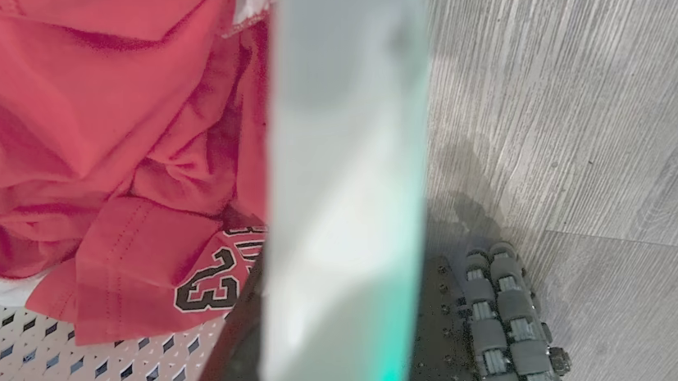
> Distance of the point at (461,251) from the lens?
Approximately 41.3 centimeters.
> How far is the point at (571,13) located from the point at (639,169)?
14.4 centimeters or so.
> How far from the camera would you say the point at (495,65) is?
32.6 centimeters or so.
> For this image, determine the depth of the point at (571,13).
30.2 centimeters from the camera.
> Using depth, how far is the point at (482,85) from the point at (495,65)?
Looks like 1.8 centimeters.
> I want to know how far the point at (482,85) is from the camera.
Estimated at 33.5 centimeters.
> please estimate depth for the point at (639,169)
The depth is 35.1 centimeters.
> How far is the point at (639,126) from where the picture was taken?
33.4 centimeters or so.
